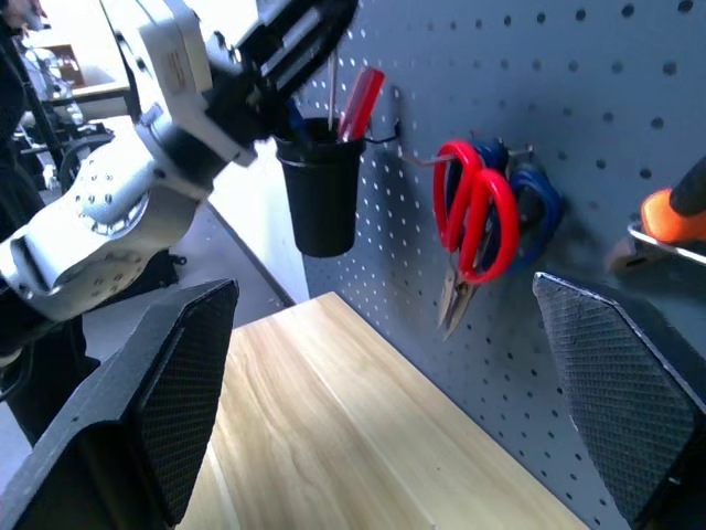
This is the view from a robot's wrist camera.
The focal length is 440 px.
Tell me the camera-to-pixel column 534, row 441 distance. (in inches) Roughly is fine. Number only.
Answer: 14
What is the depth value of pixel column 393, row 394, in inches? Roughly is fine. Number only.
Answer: 19
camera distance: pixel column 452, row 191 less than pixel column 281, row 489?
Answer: Yes
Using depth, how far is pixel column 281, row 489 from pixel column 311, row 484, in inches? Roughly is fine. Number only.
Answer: 1
